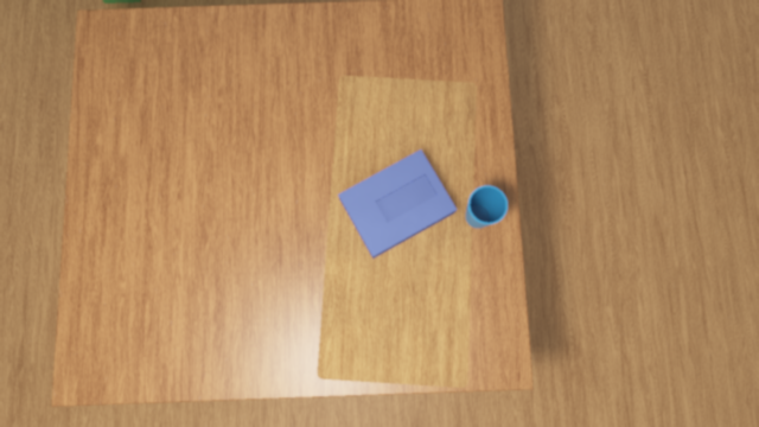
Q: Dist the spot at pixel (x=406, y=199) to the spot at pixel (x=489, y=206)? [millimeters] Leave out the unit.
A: 158
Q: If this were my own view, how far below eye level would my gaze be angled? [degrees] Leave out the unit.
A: 79
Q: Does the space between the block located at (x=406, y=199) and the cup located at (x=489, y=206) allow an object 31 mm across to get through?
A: No
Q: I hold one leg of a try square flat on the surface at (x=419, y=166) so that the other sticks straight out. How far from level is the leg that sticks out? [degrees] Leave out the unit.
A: 90
